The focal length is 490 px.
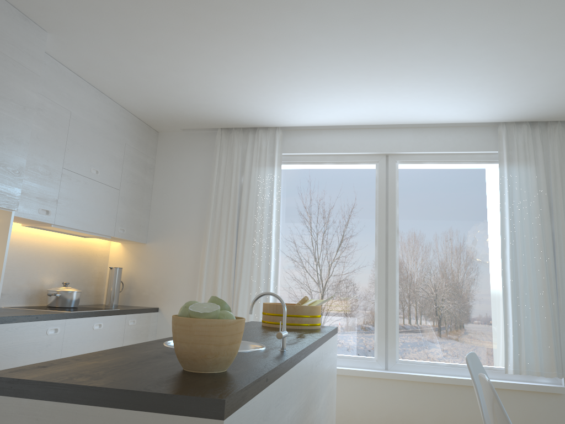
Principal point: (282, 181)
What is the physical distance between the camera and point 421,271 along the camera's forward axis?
433cm

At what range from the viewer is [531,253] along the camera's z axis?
13.1 ft

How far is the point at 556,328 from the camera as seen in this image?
3825 mm

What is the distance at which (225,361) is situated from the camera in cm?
131

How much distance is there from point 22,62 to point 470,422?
416 centimetres

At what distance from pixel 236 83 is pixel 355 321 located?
231cm

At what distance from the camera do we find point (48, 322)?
313cm

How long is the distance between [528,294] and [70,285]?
386 cm

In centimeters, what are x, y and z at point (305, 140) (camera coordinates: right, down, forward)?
(23, -39, 472)

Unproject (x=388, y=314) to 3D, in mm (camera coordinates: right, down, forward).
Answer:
(929, 1169, 4269)

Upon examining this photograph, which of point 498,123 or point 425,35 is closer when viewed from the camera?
point 425,35

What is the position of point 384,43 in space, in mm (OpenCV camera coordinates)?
(634, -858, 3043)

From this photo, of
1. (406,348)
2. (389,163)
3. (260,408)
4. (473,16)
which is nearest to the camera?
(260,408)

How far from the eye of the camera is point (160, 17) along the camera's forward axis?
2.88 metres

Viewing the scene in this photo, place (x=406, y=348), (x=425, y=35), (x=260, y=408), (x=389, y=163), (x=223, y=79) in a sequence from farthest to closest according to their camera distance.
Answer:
(x=389, y=163), (x=406, y=348), (x=223, y=79), (x=425, y=35), (x=260, y=408)

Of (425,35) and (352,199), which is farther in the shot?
(352,199)

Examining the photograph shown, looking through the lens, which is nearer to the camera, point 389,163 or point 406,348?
point 406,348

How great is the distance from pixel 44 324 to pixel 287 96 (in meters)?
2.38

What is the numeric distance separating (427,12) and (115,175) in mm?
2893

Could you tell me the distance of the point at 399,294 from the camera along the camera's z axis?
4.32 metres

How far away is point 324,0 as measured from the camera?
2.63 m

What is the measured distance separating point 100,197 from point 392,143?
2628mm

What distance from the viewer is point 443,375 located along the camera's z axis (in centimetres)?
405
